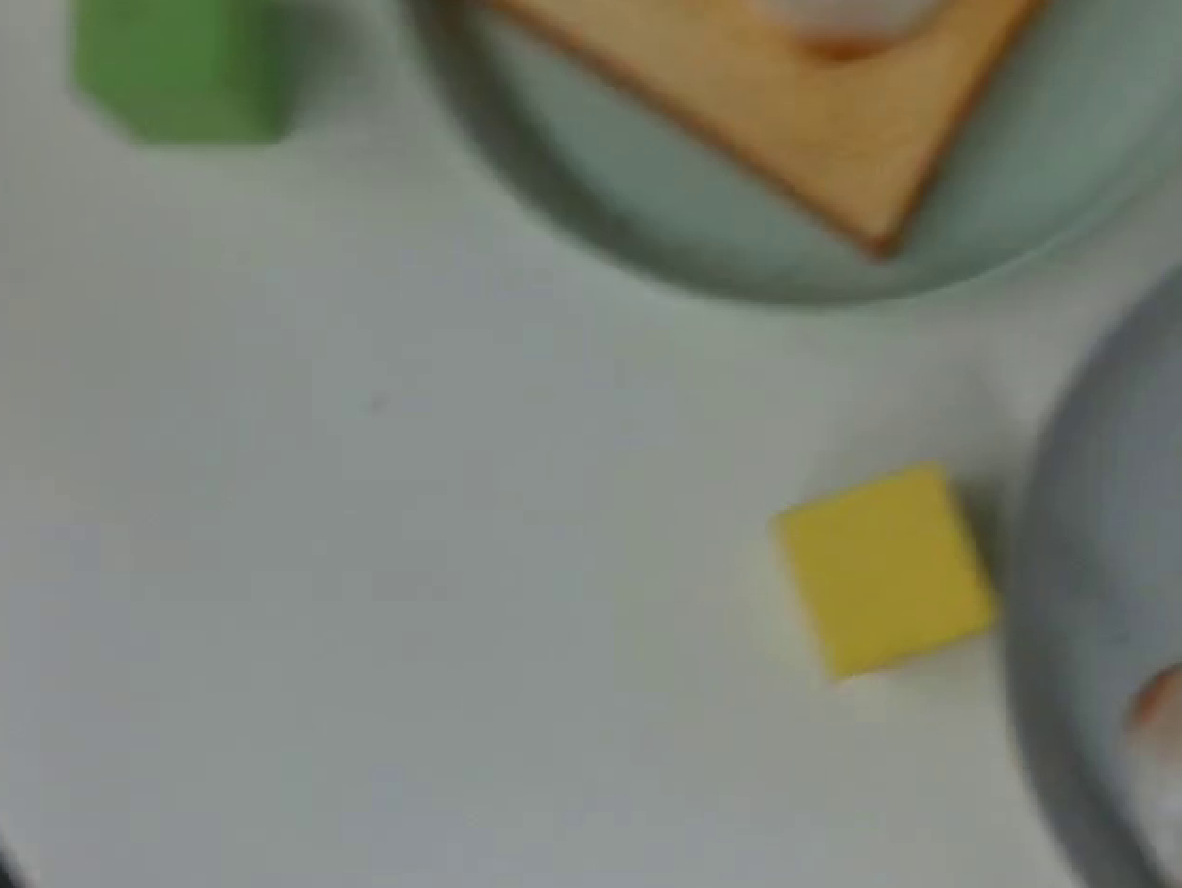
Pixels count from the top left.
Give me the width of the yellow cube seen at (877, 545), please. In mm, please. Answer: 34mm
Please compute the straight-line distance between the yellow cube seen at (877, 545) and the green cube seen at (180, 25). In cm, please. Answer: 18.2cm
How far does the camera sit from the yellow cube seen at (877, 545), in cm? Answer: 33.7cm
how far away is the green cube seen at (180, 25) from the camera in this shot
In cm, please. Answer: 36.1cm
